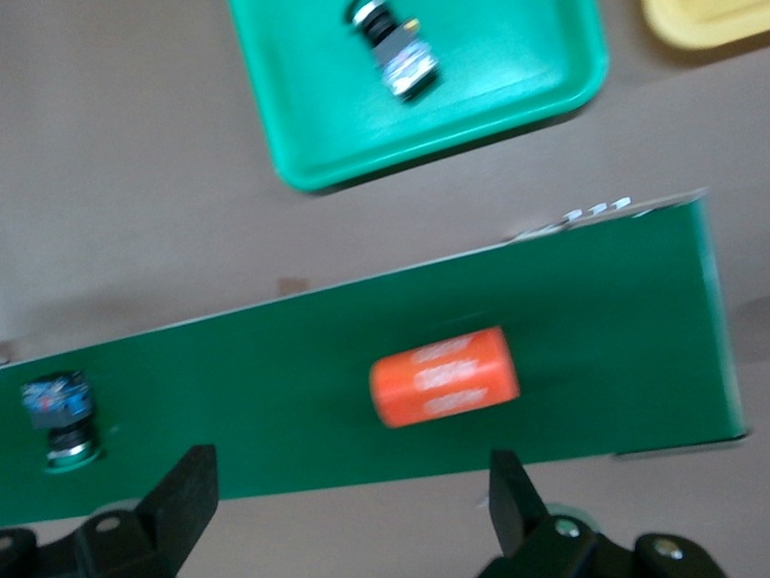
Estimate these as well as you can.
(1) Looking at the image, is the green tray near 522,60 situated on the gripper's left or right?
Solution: right
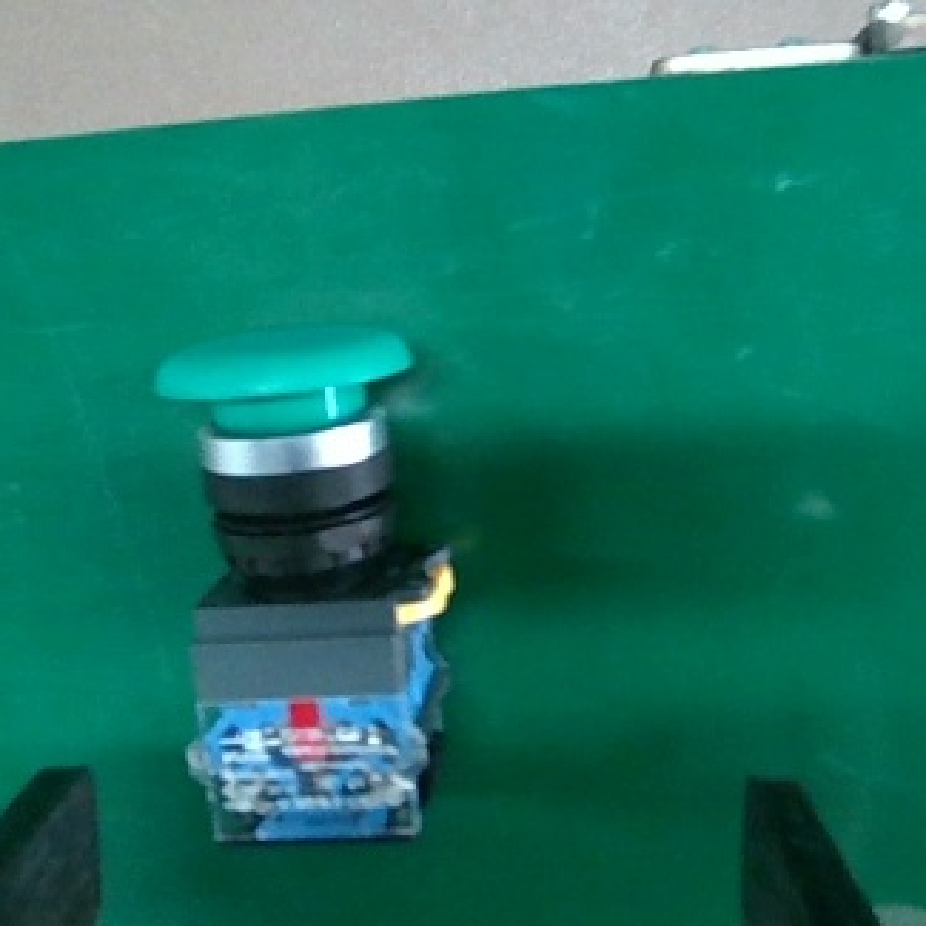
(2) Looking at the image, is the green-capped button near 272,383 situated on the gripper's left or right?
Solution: left
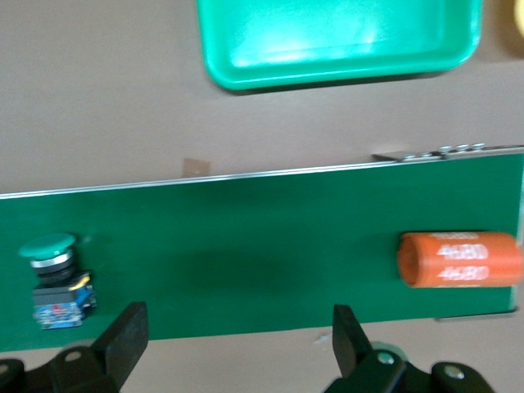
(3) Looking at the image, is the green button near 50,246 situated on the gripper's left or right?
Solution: left
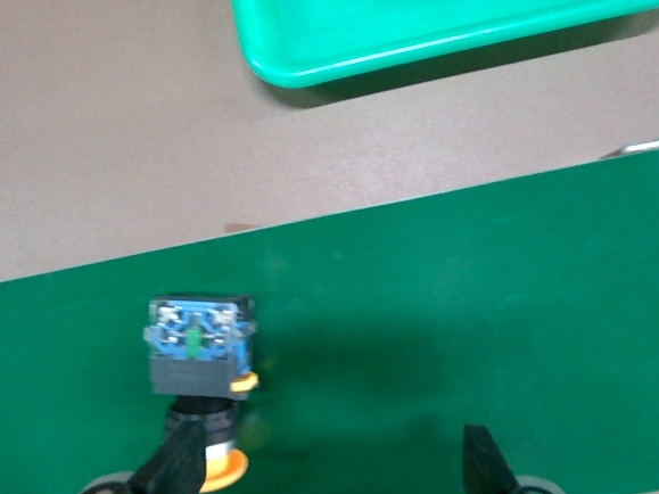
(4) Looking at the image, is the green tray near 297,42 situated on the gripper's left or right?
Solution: left
